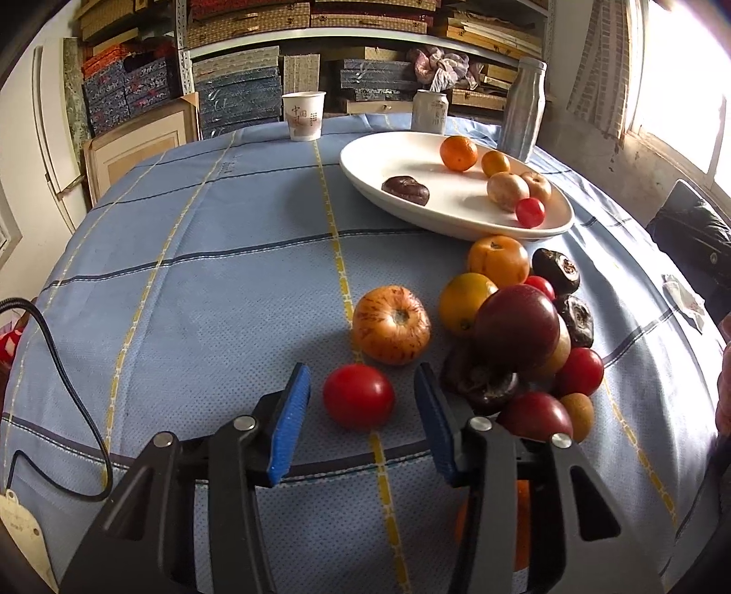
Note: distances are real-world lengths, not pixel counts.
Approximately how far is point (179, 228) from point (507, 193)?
0.328 m

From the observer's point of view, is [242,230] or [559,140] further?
[559,140]

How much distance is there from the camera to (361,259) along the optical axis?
0.202 metres

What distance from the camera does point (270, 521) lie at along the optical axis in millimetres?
91

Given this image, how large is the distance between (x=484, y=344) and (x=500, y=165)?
11.20 inches

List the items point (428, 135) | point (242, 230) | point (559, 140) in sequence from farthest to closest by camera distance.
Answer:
point (559, 140)
point (428, 135)
point (242, 230)

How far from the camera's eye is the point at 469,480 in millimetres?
62

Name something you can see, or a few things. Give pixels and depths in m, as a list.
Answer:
- tablecloth [183, 283]: 0.182 m

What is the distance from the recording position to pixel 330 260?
7.90 inches

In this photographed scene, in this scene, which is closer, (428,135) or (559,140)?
(428,135)

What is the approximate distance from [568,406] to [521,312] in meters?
0.063

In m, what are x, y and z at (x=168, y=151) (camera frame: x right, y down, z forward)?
(-0.412, -0.321, 0.431)

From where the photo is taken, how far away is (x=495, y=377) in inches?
4.68

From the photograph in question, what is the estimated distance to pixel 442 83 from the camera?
96.4 cm

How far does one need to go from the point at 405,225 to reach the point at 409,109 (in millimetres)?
1278

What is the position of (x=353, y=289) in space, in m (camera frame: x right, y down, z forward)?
(-0.005, -0.007, 0.182)

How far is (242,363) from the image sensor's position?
14.4 centimetres

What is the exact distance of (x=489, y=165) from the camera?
29.8 centimetres
